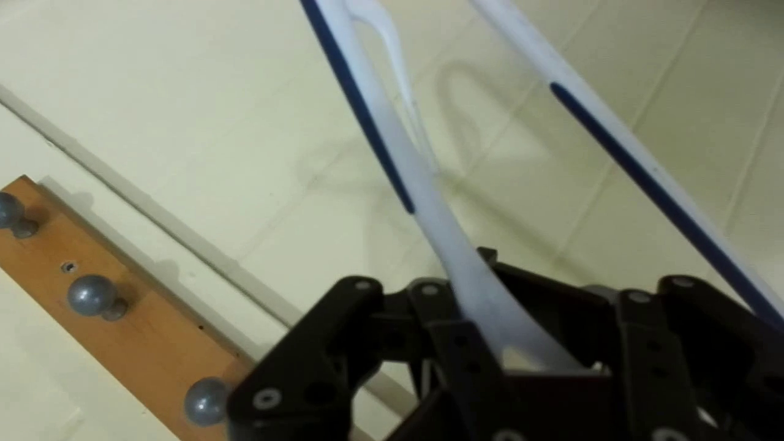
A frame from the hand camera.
Quick one: depth of the round grey knob at pixel (x=94, y=301)?
21.0 cm from the camera.
Tell me the width of the round grey knob at pixel (x=94, y=301) in the real world.
Around 1.9 cm, I'd say.
Estimate the physical length of the round grey knob at pixel (x=94, y=301) from the picture.
Around 2.9 cm, longest side.
